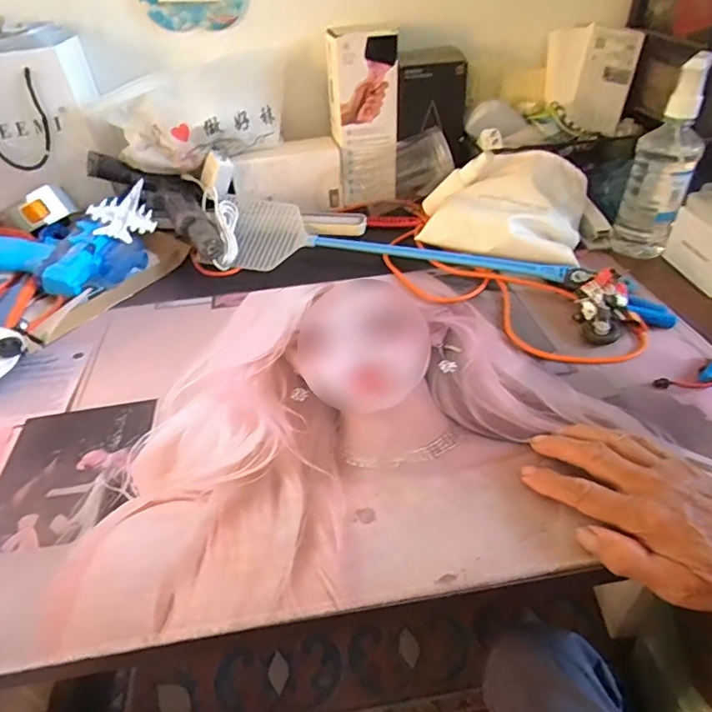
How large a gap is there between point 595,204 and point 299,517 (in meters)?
0.584

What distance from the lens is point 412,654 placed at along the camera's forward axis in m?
1.017

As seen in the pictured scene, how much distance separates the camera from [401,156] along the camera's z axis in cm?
80.6

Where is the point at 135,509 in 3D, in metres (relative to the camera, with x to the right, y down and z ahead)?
(-0.168, 0.117, 0.390)

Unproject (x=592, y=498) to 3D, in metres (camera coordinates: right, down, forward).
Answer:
(0.165, 0.100, 0.358)

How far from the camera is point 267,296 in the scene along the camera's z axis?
618 millimetres

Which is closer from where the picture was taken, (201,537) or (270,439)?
(201,537)

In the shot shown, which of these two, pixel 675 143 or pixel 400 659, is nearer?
pixel 675 143

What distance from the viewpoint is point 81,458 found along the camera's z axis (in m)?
0.432

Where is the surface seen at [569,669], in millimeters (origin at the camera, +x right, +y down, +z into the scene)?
(226, 331, 539)

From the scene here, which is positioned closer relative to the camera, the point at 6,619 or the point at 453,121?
the point at 6,619

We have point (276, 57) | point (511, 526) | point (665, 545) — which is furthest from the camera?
point (276, 57)

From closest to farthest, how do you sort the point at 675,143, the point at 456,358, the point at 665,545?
the point at 665,545 < the point at 456,358 < the point at 675,143

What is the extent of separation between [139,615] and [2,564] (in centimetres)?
11.9

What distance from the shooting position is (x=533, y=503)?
38.2cm

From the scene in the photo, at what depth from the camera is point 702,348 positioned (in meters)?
0.511

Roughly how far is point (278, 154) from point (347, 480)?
0.536 m

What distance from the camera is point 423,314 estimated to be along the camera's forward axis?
1.893 feet

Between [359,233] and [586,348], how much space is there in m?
0.335

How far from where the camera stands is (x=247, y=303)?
0.608m

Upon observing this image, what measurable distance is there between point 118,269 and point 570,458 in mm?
536

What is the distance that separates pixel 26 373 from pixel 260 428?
269mm

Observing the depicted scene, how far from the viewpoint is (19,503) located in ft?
1.310
